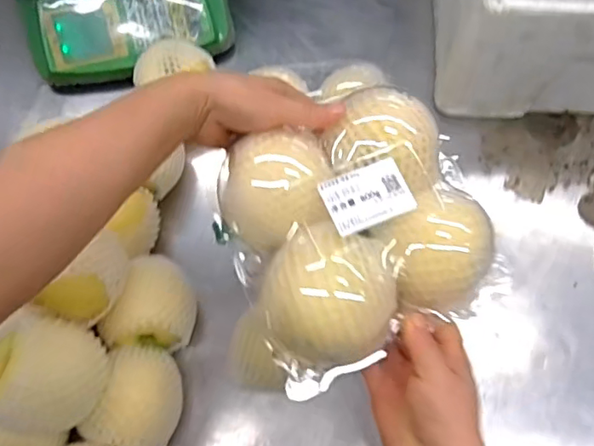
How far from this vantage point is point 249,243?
408 millimetres

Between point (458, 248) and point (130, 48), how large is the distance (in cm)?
44.8

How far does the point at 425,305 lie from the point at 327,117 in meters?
0.156

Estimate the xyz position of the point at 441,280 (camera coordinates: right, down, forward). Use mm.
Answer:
(102, 40, 400)

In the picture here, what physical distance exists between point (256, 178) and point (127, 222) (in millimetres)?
194

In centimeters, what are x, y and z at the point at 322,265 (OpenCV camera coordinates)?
(1.6, 2.8, 37.1)

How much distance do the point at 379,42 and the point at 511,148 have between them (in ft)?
0.663

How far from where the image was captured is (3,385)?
415 millimetres

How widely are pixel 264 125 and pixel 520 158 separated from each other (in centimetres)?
35.0

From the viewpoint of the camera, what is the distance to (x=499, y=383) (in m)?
0.551

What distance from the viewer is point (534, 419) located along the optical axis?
54.2 centimetres

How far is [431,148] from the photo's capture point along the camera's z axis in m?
0.424

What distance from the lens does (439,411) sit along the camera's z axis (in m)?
0.358

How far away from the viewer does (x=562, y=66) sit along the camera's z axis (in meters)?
0.540

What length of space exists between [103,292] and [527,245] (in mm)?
423

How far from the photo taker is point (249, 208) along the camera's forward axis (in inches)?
15.75

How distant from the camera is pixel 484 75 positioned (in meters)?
0.551

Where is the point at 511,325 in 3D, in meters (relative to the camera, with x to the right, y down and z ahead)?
(0.214, 0.101, 0.565)
